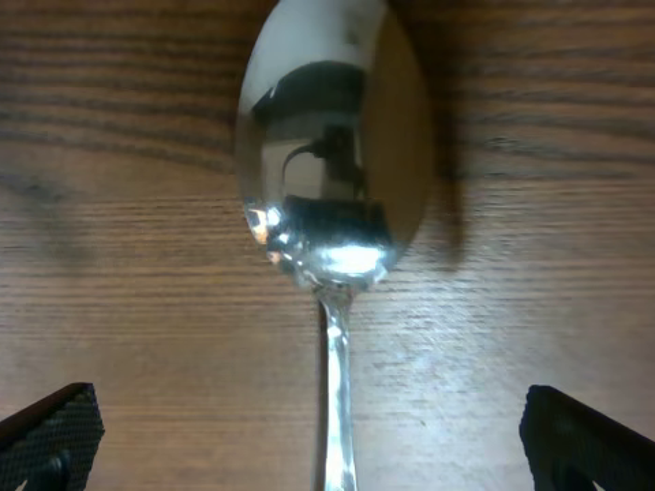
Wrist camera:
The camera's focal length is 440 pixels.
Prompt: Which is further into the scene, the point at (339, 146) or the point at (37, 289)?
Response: the point at (37, 289)

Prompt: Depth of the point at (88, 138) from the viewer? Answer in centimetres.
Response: 9.9 centimeters

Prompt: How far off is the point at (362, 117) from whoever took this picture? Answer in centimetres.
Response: 8.7 centimeters

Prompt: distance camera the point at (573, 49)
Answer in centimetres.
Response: 9.5 centimeters

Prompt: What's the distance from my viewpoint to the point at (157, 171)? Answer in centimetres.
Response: 10.3 centimeters

